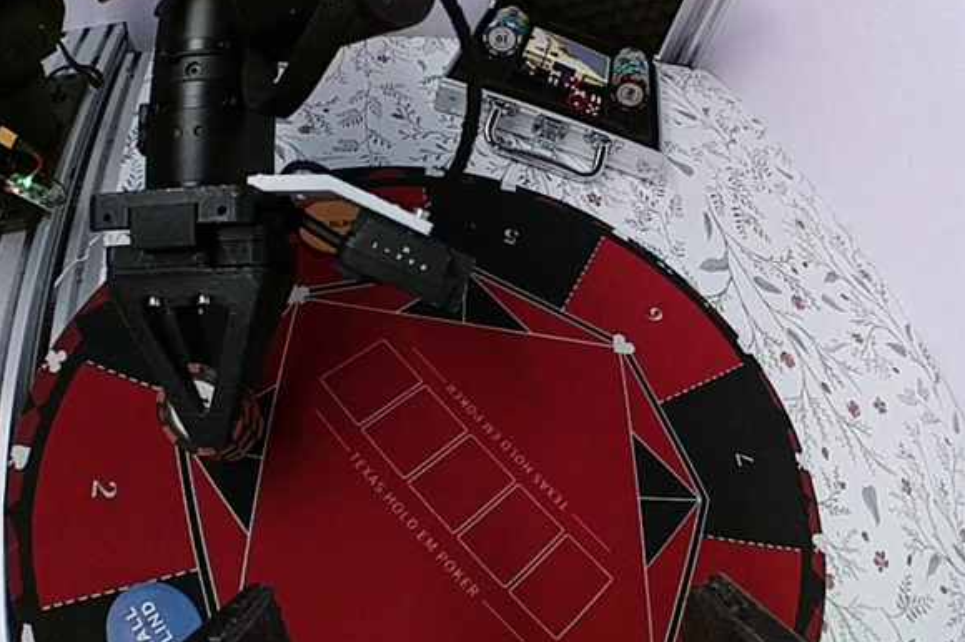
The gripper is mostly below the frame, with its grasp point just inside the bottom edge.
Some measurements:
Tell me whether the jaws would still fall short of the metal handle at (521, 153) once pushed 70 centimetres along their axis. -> no
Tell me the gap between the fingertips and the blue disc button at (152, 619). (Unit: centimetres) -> roughly 20.1 centimetres
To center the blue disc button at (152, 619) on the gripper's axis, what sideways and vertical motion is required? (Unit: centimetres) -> left 14.8 centimetres; down 12.0 centimetres
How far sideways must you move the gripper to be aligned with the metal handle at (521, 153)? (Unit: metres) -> right 0.036 metres
